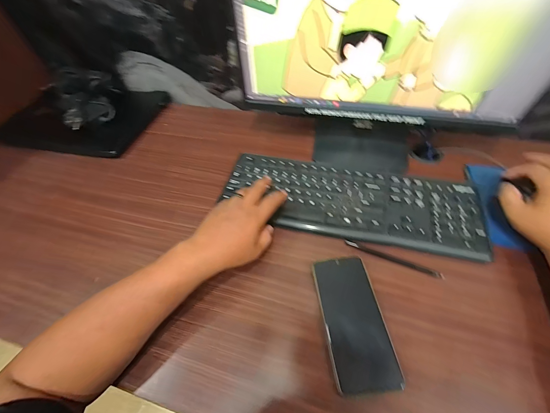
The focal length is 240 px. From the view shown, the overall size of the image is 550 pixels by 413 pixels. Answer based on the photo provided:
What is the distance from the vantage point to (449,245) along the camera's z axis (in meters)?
0.366

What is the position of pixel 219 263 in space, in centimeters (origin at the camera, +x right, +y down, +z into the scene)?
(-7.1, 7.3, 30.8)

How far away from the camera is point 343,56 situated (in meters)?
0.396

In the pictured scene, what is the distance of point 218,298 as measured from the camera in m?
0.354

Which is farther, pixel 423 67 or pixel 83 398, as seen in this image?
pixel 423 67

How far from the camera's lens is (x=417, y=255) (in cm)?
37.2

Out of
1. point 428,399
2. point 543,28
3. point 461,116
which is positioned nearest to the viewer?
point 428,399

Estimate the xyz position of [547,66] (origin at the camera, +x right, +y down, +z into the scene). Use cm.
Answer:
(38.7, -19.9, 34.5)

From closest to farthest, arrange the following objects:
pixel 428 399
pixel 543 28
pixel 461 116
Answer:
pixel 428 399, pixel 543 28, pixel 461 116

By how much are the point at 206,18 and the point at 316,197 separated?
0.451 meters

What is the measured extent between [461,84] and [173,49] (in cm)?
59.6

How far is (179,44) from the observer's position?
56.3cm

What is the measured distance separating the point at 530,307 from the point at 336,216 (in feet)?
0.906

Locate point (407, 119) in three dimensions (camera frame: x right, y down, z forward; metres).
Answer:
(0.245, -0.160, 0.448)

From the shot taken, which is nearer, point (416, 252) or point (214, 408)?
point (214, 408)

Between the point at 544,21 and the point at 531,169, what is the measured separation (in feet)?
0.636

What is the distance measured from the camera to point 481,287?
338 mm

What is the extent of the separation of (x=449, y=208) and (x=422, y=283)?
0.138 metres

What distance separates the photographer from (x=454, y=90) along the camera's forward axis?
1.302 ft

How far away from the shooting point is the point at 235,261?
1.059 feet

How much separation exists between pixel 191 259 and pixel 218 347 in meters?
0.130

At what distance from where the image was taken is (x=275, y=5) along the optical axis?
36.4 cm

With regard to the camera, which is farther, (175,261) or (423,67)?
(423,67)
